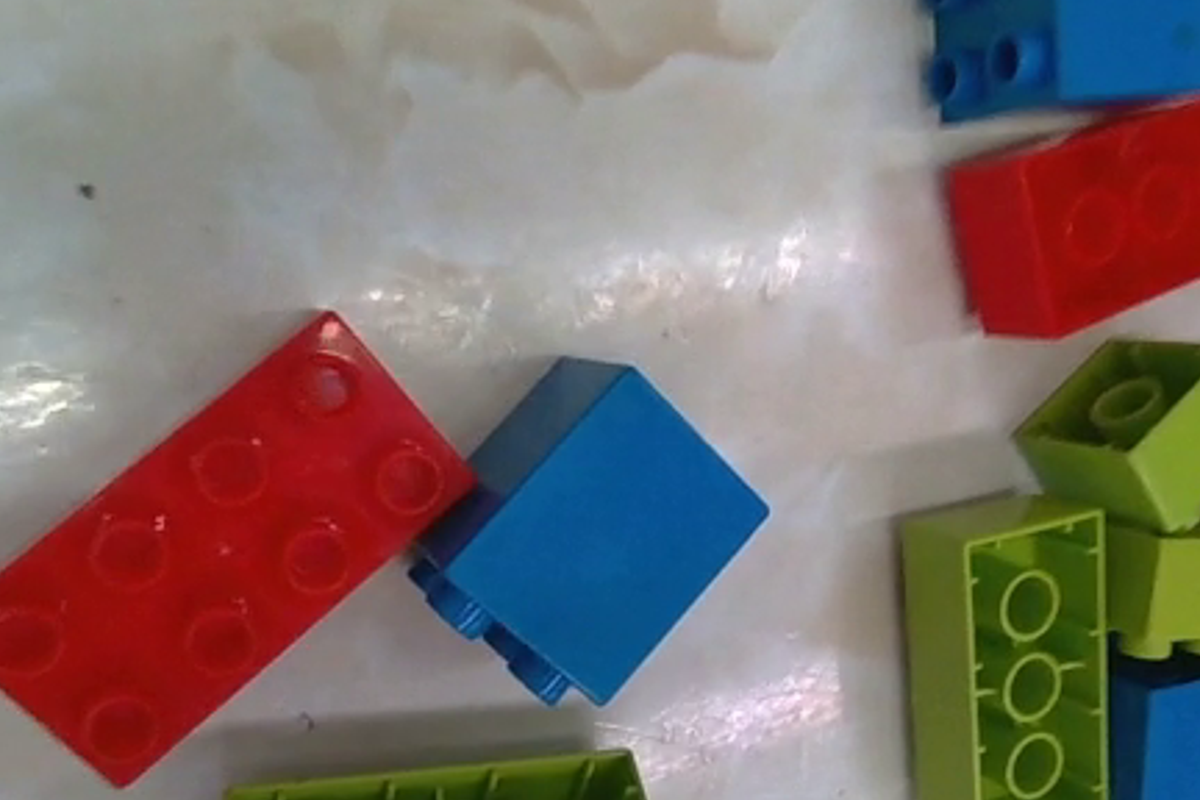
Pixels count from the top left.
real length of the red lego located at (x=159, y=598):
62 mm
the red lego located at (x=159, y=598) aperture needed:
31 mm
